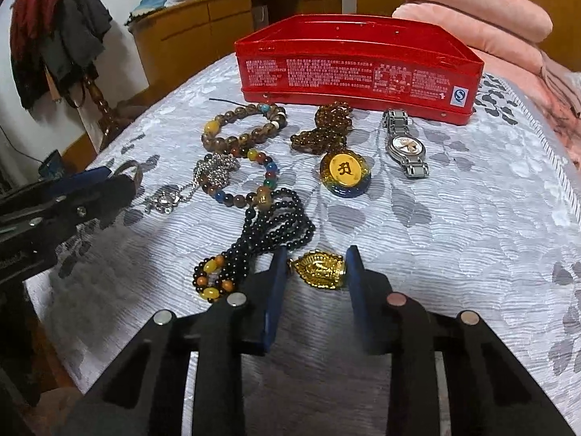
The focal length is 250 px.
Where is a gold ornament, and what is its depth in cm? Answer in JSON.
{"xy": [318, 268], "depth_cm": 11.6}
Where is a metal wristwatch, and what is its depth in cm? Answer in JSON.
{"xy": [406, 148], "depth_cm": 17.5}
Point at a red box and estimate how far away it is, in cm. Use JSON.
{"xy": [372, 63], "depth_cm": 19.2}
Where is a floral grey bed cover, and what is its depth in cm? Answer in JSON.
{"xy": [502, 235], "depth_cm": 12.6}
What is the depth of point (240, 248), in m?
0.121
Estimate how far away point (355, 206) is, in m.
0.151
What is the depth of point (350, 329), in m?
0.101
